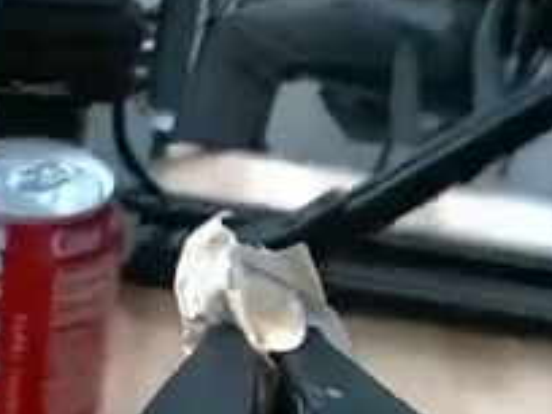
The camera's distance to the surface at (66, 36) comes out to 39.4 cm.
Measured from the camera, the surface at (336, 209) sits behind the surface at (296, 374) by 36.5 cm.
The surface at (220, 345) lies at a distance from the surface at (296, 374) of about 1.1 cm.
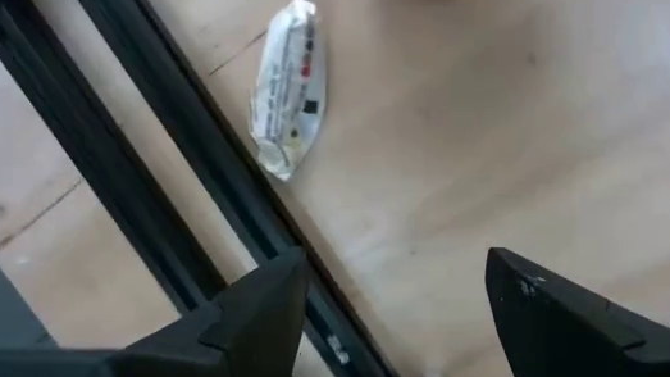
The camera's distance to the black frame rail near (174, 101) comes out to 20.3 cm.
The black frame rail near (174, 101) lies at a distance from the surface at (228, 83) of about 2.6 cm.
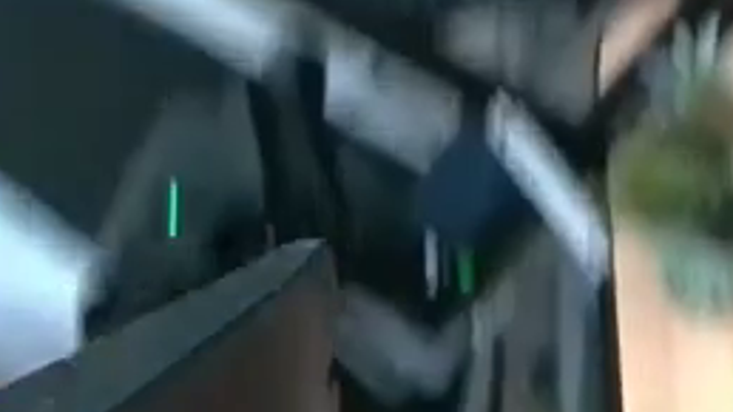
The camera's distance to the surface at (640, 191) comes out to 51.4 cm.
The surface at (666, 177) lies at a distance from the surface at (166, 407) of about 46.1 cm.
